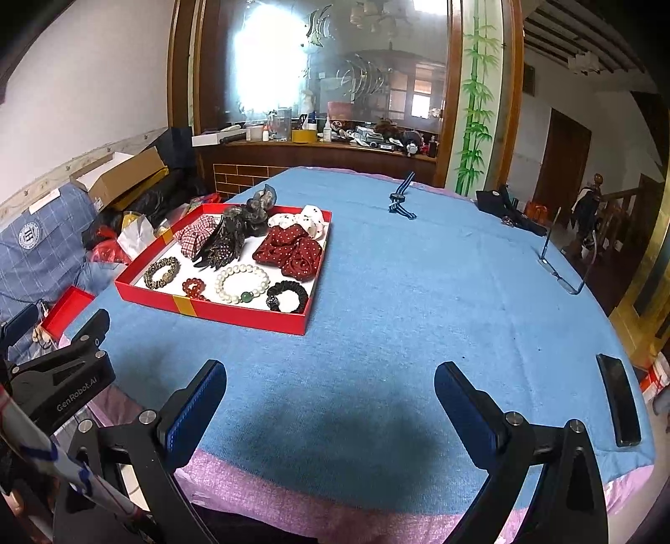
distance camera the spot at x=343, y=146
896 mm
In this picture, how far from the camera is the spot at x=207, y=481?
133 mm
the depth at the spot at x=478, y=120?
784 mm
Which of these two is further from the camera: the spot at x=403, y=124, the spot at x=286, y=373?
the spot at x=403, y=124
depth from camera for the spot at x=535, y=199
3193 mm
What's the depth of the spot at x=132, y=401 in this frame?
170 mm
